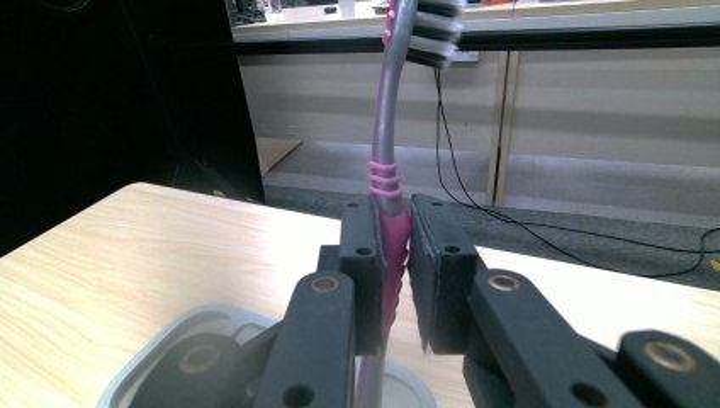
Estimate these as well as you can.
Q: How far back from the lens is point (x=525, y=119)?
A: That's 1.36 meters.
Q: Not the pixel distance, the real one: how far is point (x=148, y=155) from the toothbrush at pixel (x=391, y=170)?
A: It's about 1.41 meters.
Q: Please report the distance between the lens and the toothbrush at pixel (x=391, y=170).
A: 0.10 meters.
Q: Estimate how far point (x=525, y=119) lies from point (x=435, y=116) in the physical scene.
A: Estimated: 0.33 meters.
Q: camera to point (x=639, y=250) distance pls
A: Roughly 1.32 meters.
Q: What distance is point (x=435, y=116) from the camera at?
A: Its depth is about 1.48 meters.
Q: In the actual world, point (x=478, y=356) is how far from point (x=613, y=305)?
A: They're about 0.32 meters apart.
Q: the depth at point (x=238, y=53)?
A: Its depth is about 1.14 meters.
